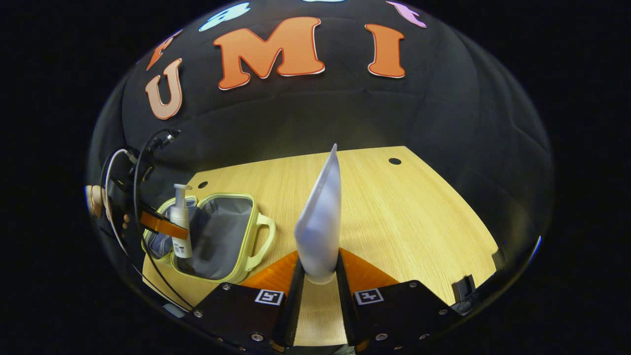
Find the distance between the suitcase seen at (222,236) and the camera. A rough figure will do. Tell me briefly.
Answer: Close to 14in.
Find the distance between the white tube seen at (321,222) and the camera. A rough figure will do. Tell me briefly.
Answer: Close to 4in.
Find the distance between the spot at pixel (355,212) and the camera. A rough figure will do. Tell me briefly.
Answer: Close to 16in.
Find the distance between the spot at pixel (340,153) and the camera. A rough figure will do. Tell me briefly.
Answer: Close to 26in.
Find the distance between the spot at pixel (419,226) and the camera. A rough figure will do. Tell me briefly.
Answer: Close to 13in.
Find the distance between the spot at pixel (345,119) and the camera. A rough figure will do. Tell me briefly.
Answer: Close to 22in.
Would you say the spot at pixel (376,251) sits under 20in away from the camera? Write 1 for yes and 0 for no.
Answer: 1
